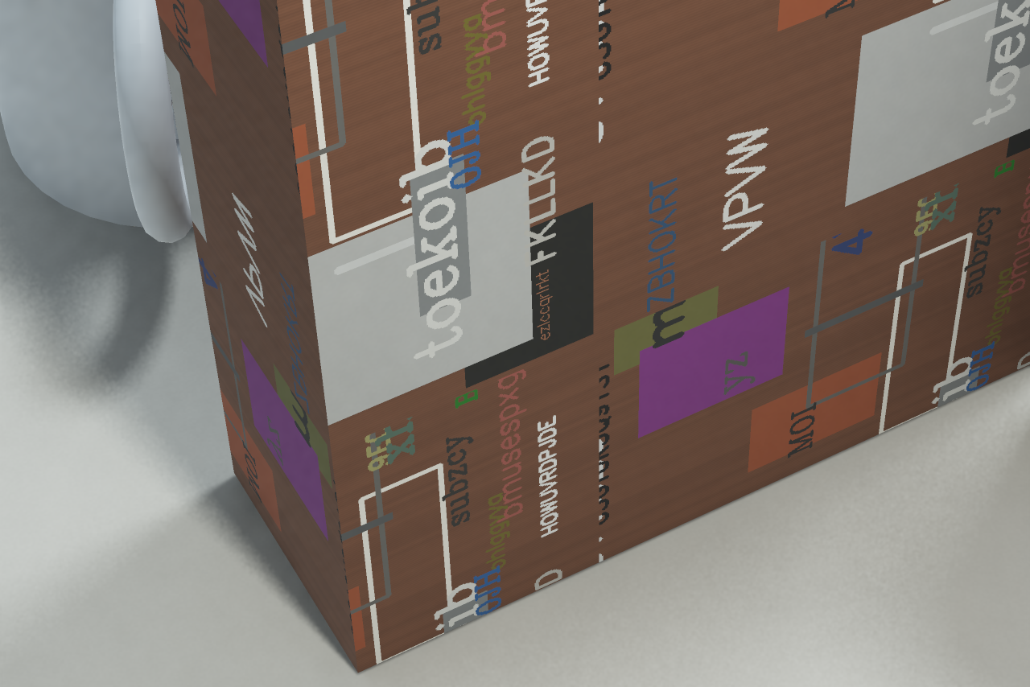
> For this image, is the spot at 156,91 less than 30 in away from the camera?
yes
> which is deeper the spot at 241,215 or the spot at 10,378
The spot at 10,378 is deeper.
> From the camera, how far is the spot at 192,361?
20.4 in from the camera.
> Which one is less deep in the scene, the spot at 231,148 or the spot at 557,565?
Should be the spot at 231,148.
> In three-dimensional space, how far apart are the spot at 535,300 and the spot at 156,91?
They're about 3.9 in apart.
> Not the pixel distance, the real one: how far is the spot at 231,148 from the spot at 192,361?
Straight line: 4.9 in.
